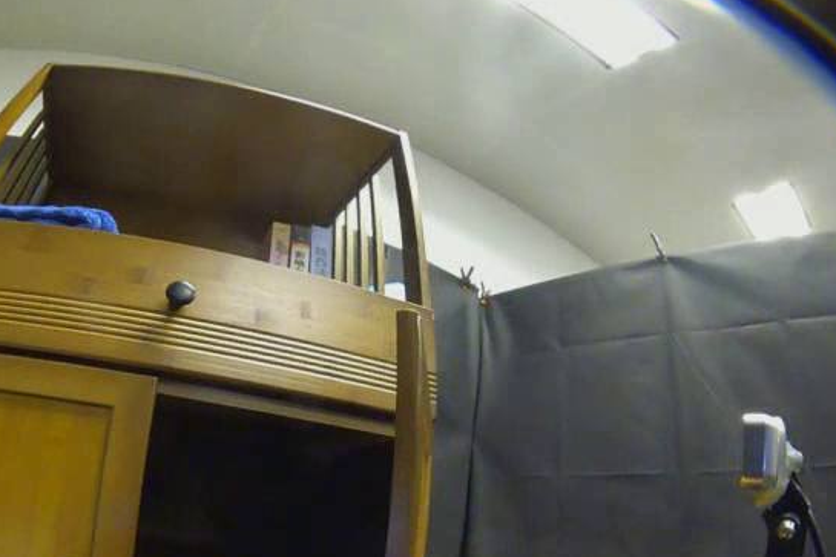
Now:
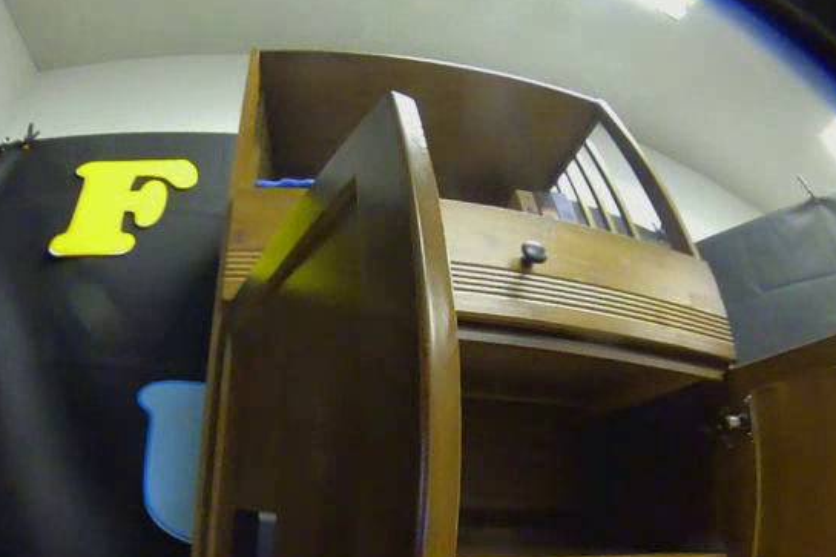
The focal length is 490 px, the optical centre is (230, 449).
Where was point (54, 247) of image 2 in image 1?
out of view
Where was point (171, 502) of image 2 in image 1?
out of view
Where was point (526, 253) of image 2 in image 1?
[168, 291]
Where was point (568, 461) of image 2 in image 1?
[268, 498]
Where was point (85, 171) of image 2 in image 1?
out of view
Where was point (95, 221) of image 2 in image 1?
out of view
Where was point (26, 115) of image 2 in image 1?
out of view
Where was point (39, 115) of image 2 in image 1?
out of view
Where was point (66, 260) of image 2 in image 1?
out of view
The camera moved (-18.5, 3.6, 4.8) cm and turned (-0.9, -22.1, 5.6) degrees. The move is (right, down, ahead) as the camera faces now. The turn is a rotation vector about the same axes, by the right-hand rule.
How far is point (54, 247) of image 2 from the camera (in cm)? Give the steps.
In image 1: out of view, so can't triangulate
Depth by eye ≈ 91.2 cm
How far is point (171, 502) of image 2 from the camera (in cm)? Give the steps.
In image 1: out of view, so can't triangulate
Depth by eye ≈ 81.6 cm
